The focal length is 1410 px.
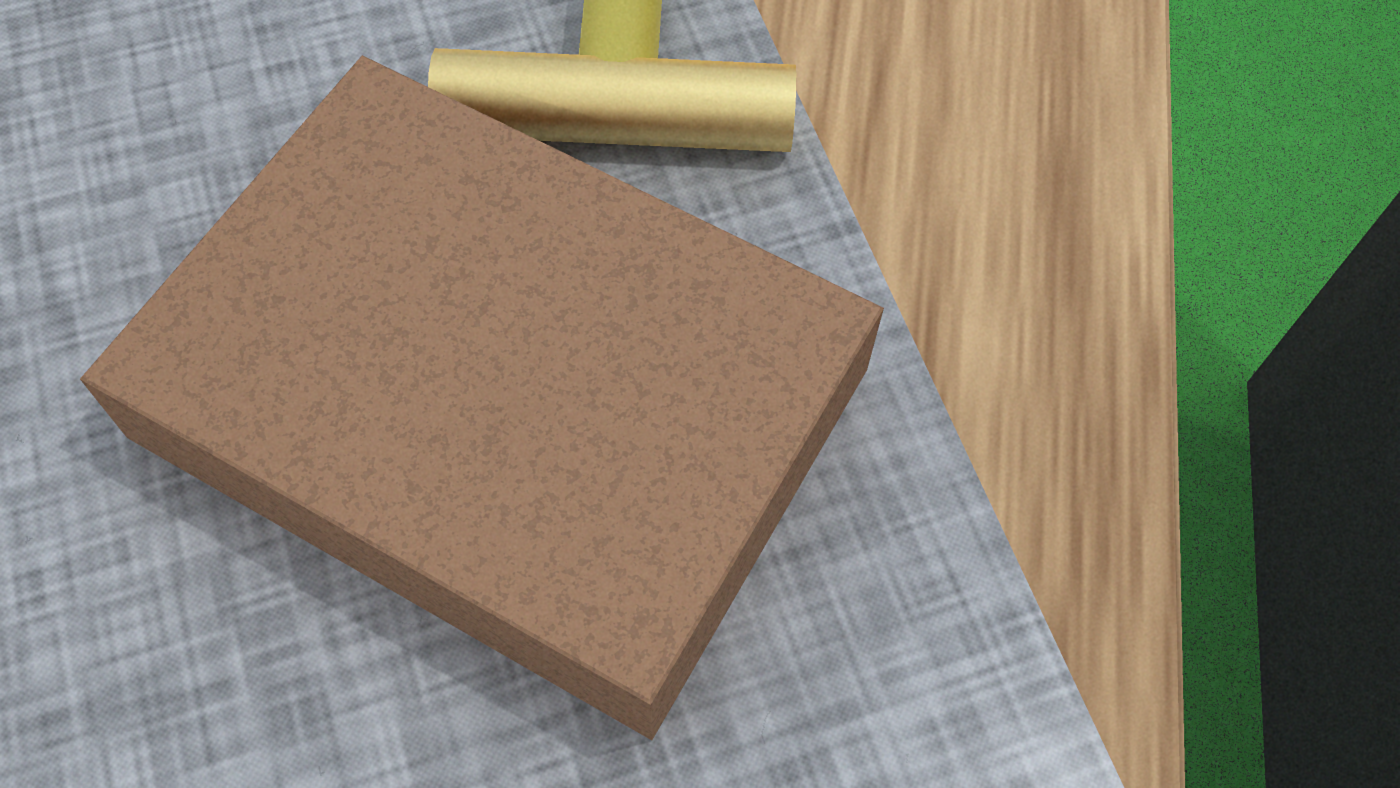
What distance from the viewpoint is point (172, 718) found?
35.9cm

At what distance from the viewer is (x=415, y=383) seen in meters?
0.362

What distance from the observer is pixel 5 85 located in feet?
1.473

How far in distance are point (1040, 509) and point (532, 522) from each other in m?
0.143

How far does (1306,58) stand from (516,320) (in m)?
1.384

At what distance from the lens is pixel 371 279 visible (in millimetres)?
376

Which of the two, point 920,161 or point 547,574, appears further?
point 920,161

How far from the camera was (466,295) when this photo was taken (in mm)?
374

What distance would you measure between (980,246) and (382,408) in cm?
18.8

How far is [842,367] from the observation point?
1.204 ft

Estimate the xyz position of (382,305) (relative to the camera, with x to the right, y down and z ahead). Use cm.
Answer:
(-8.4, -2.3, 37.3)

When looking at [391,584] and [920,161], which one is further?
[920,161]

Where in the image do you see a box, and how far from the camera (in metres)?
(495, 384), 0.363 metres

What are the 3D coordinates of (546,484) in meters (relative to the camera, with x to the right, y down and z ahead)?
(-0.038, 0.022, 0.350)

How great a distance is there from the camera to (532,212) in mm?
387

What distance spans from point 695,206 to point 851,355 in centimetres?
9.0

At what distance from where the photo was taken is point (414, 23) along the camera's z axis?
1.523ft

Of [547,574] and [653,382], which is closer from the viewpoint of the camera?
[547,574]
